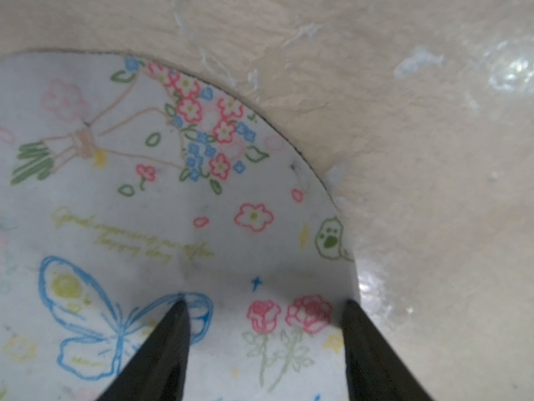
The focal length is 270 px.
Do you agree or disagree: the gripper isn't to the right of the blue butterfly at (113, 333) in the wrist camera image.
Disagree

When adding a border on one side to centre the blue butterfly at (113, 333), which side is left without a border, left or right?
Right

